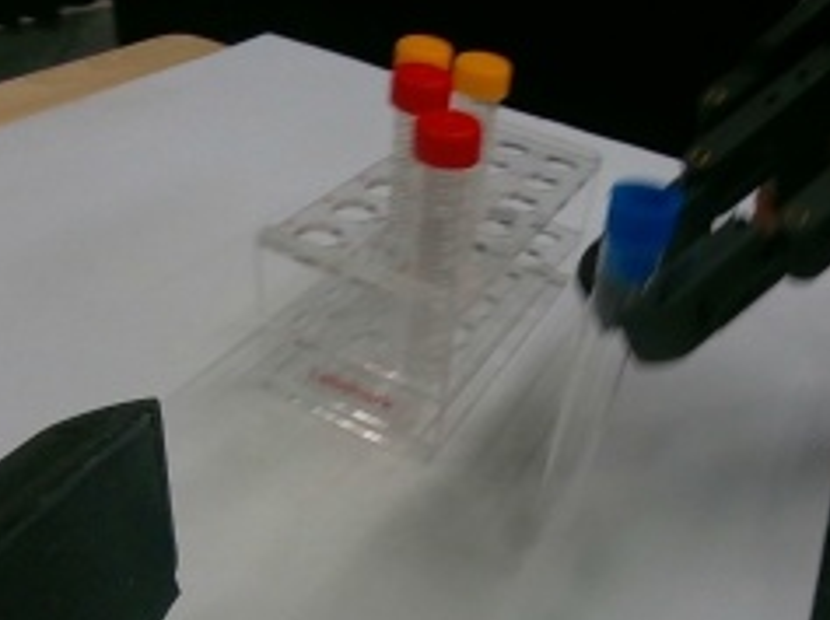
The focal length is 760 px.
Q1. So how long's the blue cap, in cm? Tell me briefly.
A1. The estimated length of the blue cap is 2.4 centimeters.

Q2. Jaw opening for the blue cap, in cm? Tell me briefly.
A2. The blue cap has a width of 1.5 centimeters.

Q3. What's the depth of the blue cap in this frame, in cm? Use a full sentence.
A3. The photo places the blue cap at a depth of 17.2 centimeters.

